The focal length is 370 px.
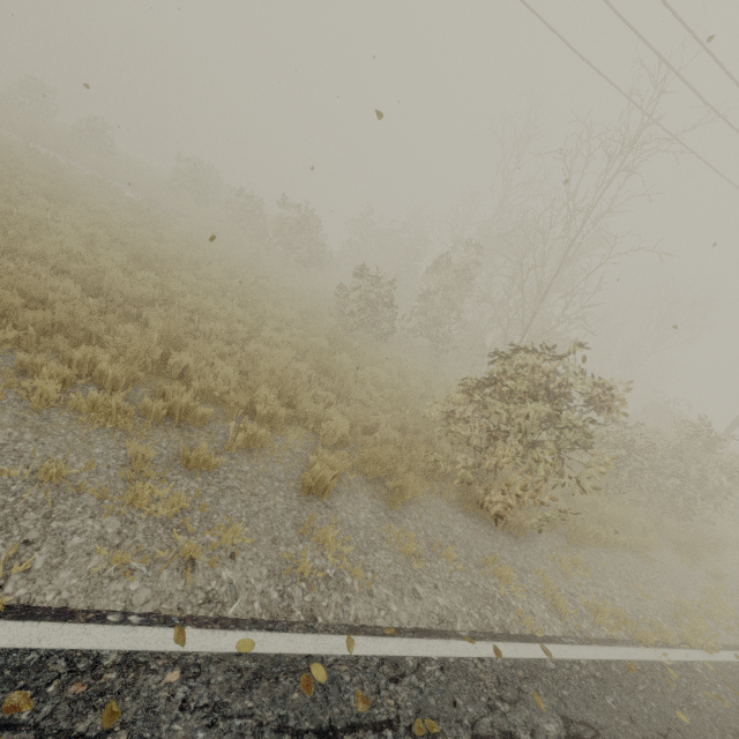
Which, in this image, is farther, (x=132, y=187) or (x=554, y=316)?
(x=132, y=187)

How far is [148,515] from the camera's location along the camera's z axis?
3568mm

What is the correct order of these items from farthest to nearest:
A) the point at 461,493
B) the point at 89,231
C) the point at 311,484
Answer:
the point at 89,231, the point at 461,493, the point at 311,484

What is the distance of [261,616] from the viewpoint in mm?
3180

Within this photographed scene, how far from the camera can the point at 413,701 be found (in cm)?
301

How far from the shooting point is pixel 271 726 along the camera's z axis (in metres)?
2.43

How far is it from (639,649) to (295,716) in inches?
202

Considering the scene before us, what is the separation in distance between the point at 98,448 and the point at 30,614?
1.88 m

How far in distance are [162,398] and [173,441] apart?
57 cm

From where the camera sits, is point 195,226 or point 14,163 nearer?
point 14,163

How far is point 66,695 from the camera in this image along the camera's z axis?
2129mm

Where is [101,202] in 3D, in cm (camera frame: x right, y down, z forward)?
(-962, -598, 1324)

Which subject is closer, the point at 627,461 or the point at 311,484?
the point at 311,484

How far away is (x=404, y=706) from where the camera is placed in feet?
9.66

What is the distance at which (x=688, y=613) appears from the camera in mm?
6832

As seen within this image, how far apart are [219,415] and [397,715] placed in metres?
4.20

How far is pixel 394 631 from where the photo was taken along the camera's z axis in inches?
141

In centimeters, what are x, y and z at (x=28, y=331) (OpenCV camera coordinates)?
(-459, -51, 497)

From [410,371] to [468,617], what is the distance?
28.7 ft

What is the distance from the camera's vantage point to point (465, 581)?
488cm

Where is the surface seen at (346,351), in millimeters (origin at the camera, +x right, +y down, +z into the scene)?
(-648, -515, 10641)

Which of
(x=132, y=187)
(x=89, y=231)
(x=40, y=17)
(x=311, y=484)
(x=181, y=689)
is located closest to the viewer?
(x=181, y=689)
